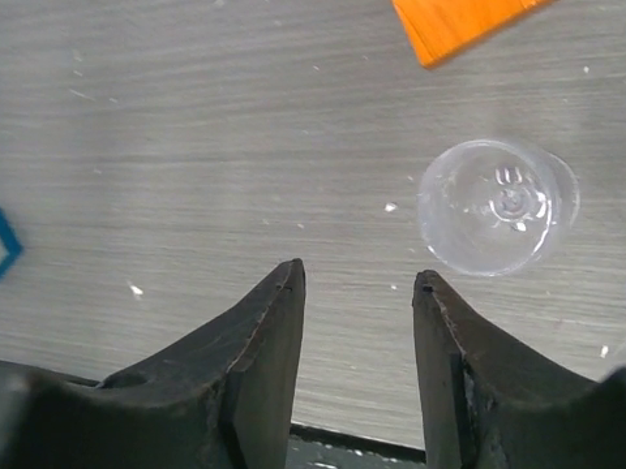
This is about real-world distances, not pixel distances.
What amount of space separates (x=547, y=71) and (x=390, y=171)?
13.6 centimetres

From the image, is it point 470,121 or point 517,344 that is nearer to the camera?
point 517,344

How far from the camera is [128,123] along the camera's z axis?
0.562 metres

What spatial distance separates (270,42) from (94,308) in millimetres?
328

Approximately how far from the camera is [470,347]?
0.088 m

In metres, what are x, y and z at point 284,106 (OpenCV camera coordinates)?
(-0.023, -0.109, 0.478)

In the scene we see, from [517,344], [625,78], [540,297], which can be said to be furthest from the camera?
[540,297]

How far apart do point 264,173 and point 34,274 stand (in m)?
0.315

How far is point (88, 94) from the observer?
0.585 meters

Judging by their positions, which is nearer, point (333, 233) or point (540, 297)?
point (540, 297)

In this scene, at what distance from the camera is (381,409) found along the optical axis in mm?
459

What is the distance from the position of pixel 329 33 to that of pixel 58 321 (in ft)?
1.385

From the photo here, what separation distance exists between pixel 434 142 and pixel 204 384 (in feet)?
1.228

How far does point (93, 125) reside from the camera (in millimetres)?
585

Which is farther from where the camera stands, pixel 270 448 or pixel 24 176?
pixel 24 176

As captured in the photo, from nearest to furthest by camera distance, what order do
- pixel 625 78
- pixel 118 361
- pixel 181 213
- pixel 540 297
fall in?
pixel 625 78, pixel 540 297, pixel 181 213, pixel 118 361

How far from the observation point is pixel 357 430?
0.471 metres

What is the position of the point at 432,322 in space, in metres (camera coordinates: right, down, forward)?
(0.022, 0.016, 0.100)

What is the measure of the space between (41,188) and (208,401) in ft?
2.073

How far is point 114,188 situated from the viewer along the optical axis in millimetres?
578

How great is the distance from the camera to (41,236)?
0.633 m

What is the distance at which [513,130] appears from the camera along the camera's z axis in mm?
391

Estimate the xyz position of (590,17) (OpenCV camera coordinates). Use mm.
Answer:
(188, -147, 360)
